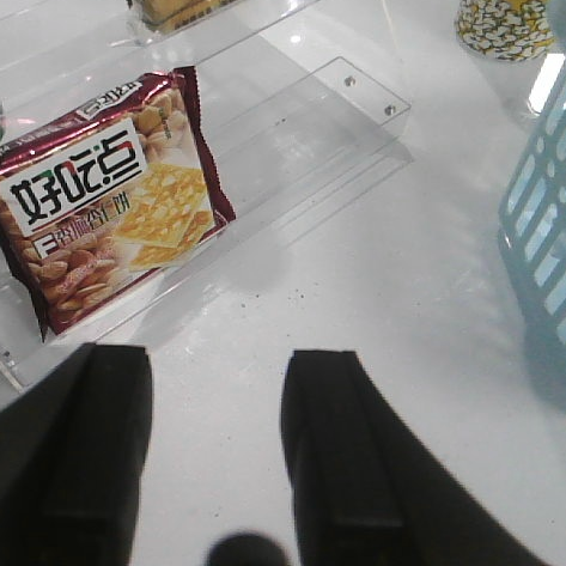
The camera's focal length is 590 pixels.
width (the maroon snack packet) = 134 millimeters
camera range to the maroon snack packet = 330 millimeters
